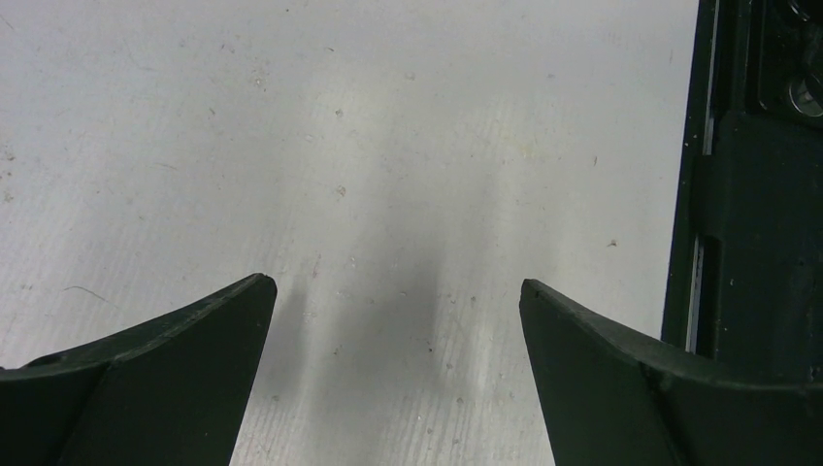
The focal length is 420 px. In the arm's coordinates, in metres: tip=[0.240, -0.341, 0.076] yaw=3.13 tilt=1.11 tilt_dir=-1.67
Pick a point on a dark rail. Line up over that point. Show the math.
Dark rail: pixel (747, 193)
Going straight down, the gripper lands at: (378, 298)
Error right in the image ≈ 0.232 m
Error up in the image ≈ 0.071 m
Image right, in the arm's axes = (cos(yaw), sin(yaw)) = (cos(3.13), sin(3.13)) = (-1.000, 0.012)
Image up, in the arm's axes = (-sin(yaw), cos(yaw)) = (-0.012, -1.000)
Move = error right · image right + error up · image up = 0.232 · (-1.000, 0.012) + 0.071 · (-0.012, -1.000) = (-0.233, -0.068) m
Target = tip + move = (0.240, -0.341) + (-0.233, -0.068) = (0.007, -0.409) m
Distance to move = √((-0.233)² + (-0.068)²) = 0.243 m
Already lined up (within 0.02 m)? 0.243 ≥ 0.02, so no
